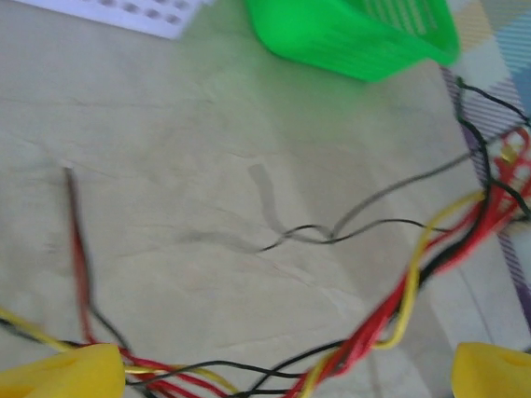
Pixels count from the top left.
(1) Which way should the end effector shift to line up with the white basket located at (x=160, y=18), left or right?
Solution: left
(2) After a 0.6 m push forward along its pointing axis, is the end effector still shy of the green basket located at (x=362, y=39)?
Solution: No
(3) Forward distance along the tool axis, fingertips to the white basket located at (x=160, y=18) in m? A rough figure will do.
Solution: 0.23
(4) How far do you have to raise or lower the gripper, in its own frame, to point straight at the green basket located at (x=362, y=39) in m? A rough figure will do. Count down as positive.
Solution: -0.08
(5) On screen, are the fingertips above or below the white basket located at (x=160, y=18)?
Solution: Below
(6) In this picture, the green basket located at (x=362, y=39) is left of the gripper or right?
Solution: right
